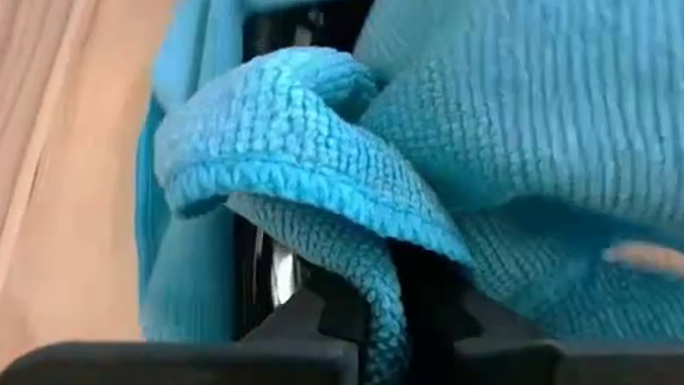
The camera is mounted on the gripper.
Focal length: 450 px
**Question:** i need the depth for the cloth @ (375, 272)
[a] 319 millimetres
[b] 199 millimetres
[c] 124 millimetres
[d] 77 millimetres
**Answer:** [d] 77 millimetres

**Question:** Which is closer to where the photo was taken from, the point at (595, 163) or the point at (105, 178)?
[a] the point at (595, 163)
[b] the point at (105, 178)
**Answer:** [a] the point at (595, 163)

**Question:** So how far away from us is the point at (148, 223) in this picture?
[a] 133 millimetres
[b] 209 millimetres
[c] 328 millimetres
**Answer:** [a] 133 millimetres

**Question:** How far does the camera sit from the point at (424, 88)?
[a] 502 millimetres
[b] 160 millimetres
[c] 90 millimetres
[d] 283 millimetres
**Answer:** [c] 90 millimetres

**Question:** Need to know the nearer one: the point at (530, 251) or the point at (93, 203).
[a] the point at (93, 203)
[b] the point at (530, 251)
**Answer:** [b] the point at (530, 251)

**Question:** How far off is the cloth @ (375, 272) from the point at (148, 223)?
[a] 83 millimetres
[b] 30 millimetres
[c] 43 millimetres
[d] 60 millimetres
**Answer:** [a] 83 millimetres

